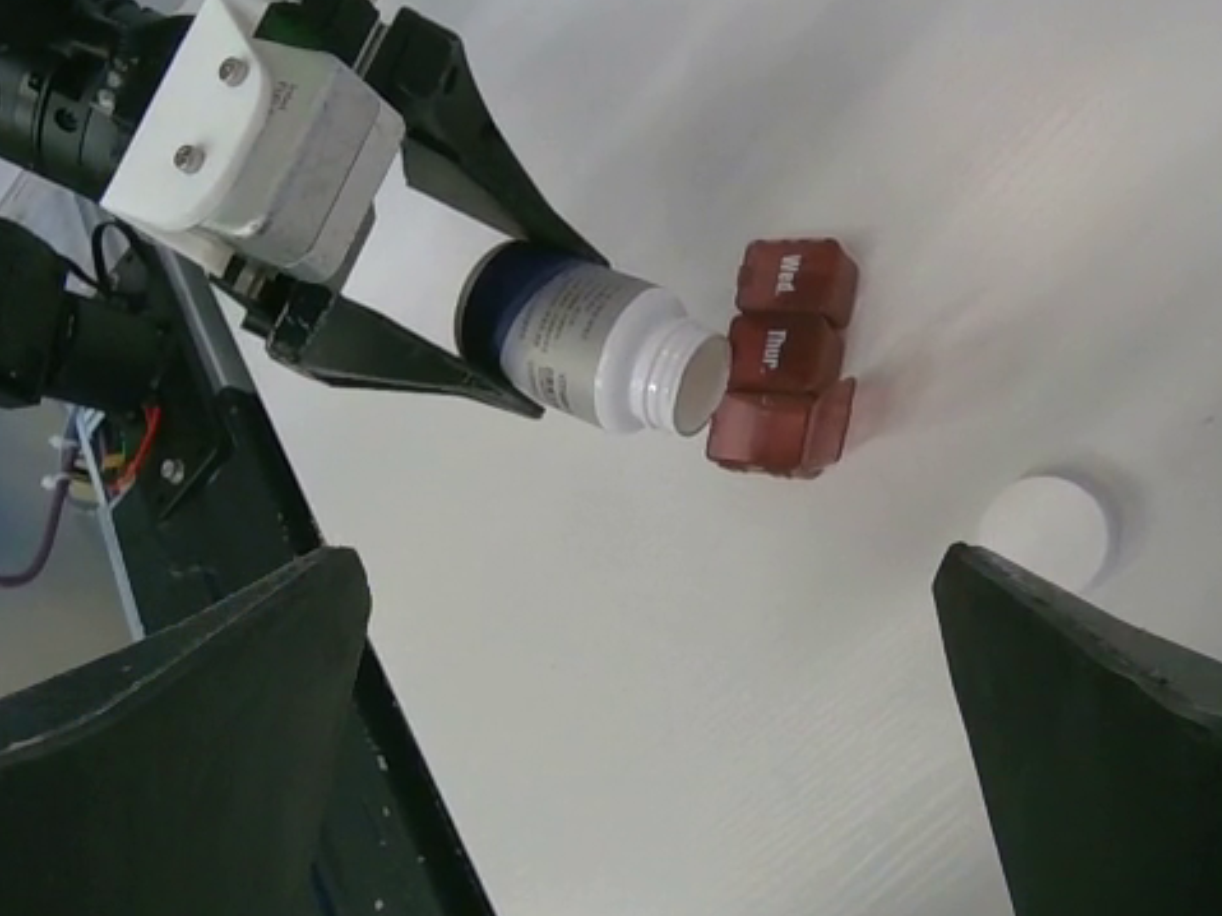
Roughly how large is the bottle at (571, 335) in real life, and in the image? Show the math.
Real span ≈ 9.2 cm
Edge pixels: (464, 294), (724, 393)
Span in the image = sqrt((724 - 464)^2 + (393 - 294)^2) = 278 px
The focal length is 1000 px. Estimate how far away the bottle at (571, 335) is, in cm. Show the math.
Distance from the camera = focal length * real span / span in the image = 1000 * 9.2 / 278 = 33.1 cm
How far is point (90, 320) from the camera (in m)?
0.553
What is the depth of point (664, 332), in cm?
31.0
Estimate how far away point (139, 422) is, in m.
0.590
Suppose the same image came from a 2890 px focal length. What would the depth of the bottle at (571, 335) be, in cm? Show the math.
Distance from the camera = focal length * real span / span in the image = 2890 * 9.2 / 278 = 95.6 cm
